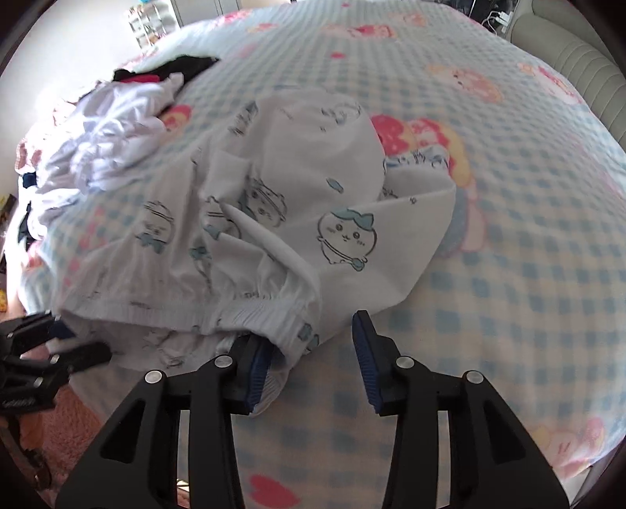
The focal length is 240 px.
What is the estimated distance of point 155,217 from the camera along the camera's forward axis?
0.135m

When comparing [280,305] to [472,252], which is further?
[472,252]

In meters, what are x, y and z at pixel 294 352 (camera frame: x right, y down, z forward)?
(-0.007, 0.040, 0.093)

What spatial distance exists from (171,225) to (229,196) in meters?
0.044

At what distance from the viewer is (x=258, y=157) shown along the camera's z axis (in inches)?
5.65

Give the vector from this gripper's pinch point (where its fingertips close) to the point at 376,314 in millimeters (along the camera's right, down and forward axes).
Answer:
(39, 0, 11)

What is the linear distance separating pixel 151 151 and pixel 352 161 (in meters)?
0.286

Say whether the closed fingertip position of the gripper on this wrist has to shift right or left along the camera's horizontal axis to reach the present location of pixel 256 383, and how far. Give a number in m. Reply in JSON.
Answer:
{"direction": "left", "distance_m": 0.020}

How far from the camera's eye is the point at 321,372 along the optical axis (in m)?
0.128

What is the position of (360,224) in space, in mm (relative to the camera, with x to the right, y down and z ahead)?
(28, -17, 135)

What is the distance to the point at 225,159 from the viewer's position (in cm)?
13.8

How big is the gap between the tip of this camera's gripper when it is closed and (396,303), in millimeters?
50

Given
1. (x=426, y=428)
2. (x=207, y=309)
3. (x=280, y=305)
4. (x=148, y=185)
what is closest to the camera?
(x=426, y=428)

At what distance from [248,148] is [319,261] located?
0.089 metres

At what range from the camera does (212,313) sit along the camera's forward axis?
0.124 metres

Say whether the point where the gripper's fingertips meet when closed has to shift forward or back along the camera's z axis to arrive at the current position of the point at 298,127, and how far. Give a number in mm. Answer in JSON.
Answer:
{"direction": "forward", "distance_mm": 26}

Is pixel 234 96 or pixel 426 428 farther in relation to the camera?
pixel 234 96

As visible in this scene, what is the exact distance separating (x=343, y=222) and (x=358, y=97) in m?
0.234

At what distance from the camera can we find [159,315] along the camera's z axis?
0.392 feet

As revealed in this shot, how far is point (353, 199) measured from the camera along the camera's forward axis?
146mm

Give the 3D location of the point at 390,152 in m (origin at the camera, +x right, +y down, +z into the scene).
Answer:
(0.079, -0.103, 0.218)

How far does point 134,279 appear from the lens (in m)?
0.116

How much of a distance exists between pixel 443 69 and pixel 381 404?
1.746 ft

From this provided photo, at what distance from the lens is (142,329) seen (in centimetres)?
11.9

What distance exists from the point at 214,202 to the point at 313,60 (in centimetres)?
37.9

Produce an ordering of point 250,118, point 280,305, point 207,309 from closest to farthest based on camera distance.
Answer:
point 280,305 < point 207,309 < point 250,118

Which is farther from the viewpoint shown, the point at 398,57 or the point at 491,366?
the point at 398,57
